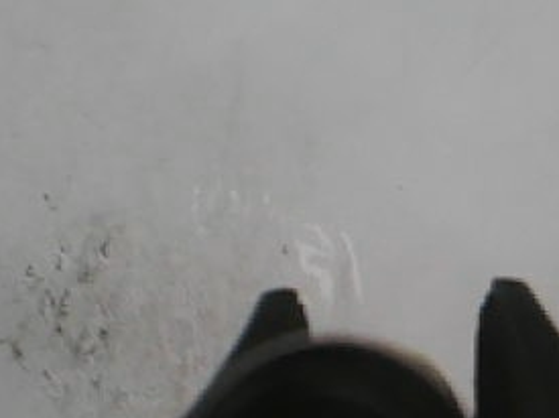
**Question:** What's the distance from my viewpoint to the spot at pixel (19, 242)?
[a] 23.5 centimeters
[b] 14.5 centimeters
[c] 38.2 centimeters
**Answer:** c

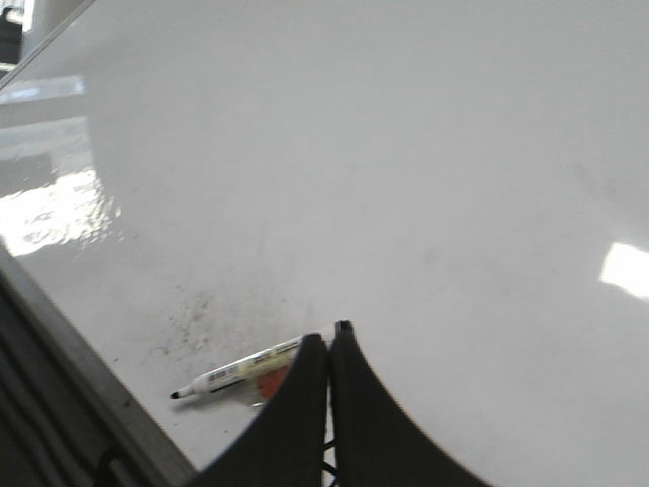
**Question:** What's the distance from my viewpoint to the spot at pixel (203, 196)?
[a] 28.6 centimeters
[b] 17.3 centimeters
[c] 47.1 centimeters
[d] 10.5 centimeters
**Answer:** c

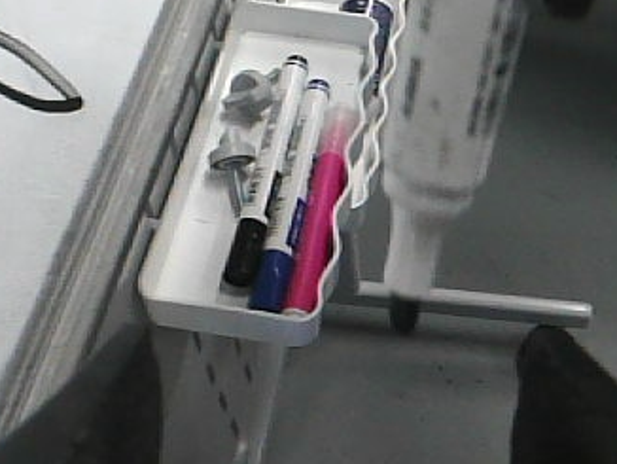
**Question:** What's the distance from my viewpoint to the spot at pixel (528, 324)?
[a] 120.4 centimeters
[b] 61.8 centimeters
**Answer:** a

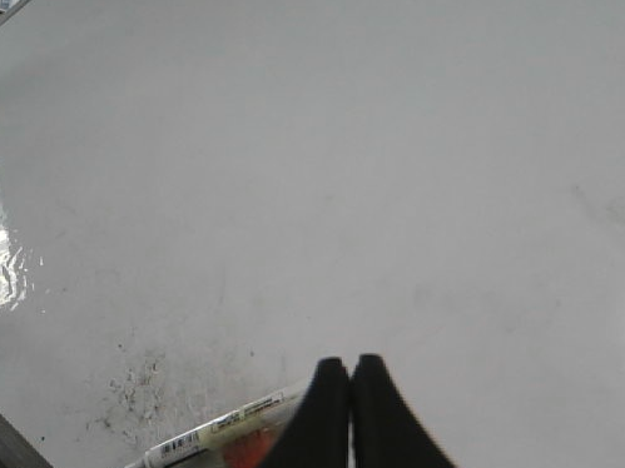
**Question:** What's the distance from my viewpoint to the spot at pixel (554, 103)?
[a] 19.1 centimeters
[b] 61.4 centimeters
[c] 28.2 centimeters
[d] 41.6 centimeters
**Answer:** d

